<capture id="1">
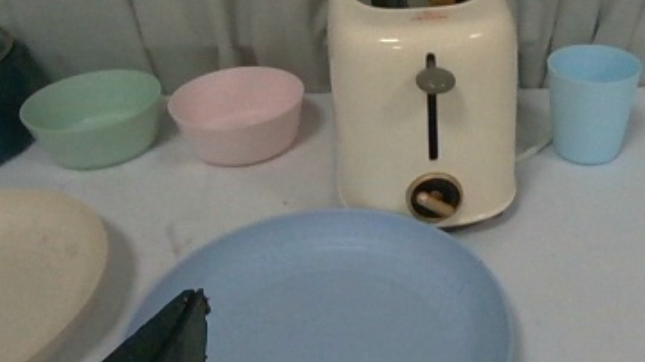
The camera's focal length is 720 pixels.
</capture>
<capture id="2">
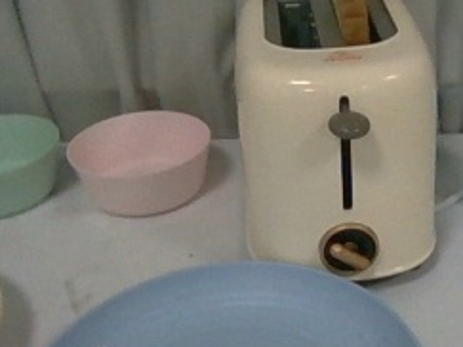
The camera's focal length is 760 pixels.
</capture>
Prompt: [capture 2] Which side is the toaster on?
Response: right

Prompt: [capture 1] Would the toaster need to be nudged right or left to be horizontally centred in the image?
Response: left

